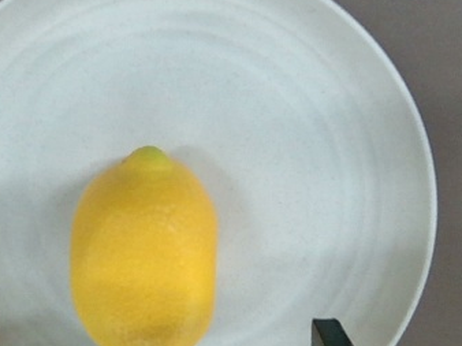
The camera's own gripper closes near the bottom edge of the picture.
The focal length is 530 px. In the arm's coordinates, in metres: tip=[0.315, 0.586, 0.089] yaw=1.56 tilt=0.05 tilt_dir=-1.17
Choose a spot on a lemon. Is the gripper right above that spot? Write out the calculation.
Lemon: at (142, 255)
Spot straight below the gripper: (163, 296)
Gap right in the picture ≈ -0.007 m
Gap up in the picture ≈ 0.014 m
Picture right, in the arm's axes = (cos(yaw), sin(yaw)) = (cos(1.56), sin(1.56)) = (0.011, 1.000)
Picture up, in the arm's axes = (-sin(yaw), cos(yaw)) = (-1.000, 0.011)
Move = gap right × picture right + gap up × picture up = -0.007 × (0.011, 1.000) + 0.014 × (-1.000, 0.011) = (-0.014, -0.007) m
New position = tip + move = (0.315, 0.586) + (-0.014, -0.007) = (0.301, 0.579) m
Distance to move = √((-0.014)² + (-0.007)²) = 0.016 m
Lined up (within 0.02 m)? 0.016 < 0.02, so yes
